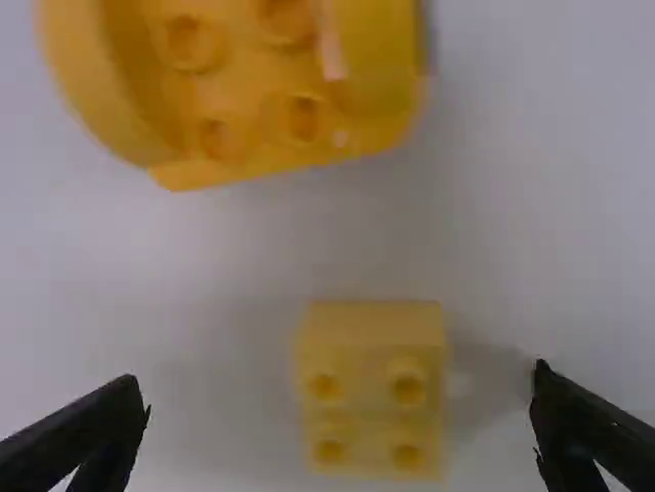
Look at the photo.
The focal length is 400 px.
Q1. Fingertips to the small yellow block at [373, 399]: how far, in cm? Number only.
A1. 1.4

